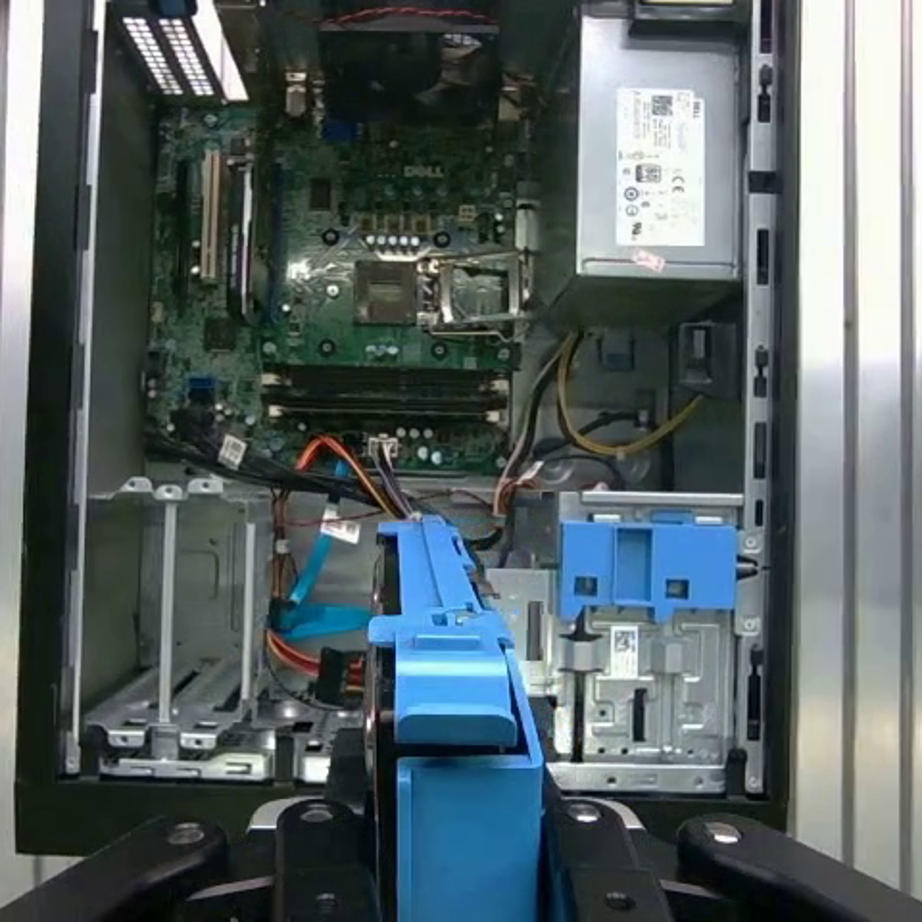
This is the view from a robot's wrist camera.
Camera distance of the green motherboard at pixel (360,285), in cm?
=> ~50.7 centimeters
